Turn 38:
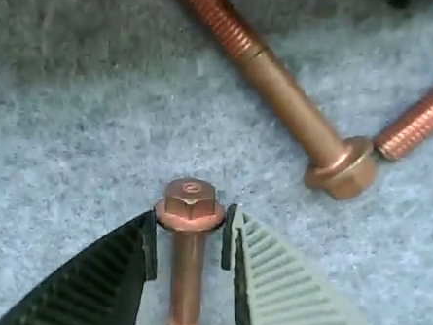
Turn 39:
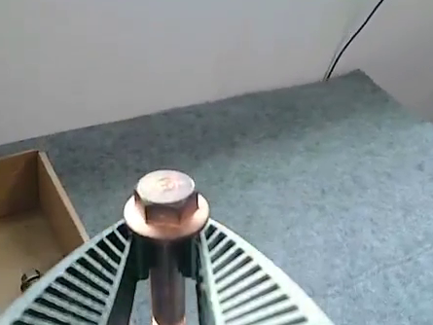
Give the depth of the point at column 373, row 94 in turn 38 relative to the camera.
Looking through the camera, the point at column 373, row 94 in turn 38 is about 120 millimeters away.
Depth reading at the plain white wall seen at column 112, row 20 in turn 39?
Looking through the camera, the plain white wall seen at column 112, row 20 in turn 39 is about 442 millimeters away.
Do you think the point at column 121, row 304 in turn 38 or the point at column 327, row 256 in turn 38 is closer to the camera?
Out of the point at column 121, row 304 in turn 38 and the point at column 327, row 256 in turn 38, closest to the camera is the point at column 121, row 304 in turn 38.
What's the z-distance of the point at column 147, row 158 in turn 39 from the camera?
The depth of the point at column 147, row 158 in turn 39 is 474 millimeters.
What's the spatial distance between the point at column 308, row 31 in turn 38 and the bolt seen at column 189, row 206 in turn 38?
distance from the point at column 308, row 31 in turn 38 to the bolt seen at column 189, row 206 in turn 38 is roughly 53 millimeters
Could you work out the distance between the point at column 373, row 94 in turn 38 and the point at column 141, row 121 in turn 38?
distance from the point at column 373, row 94 in turn 38 to the point at column 141, row 121 in turn 38 is roughly 61 millimeters
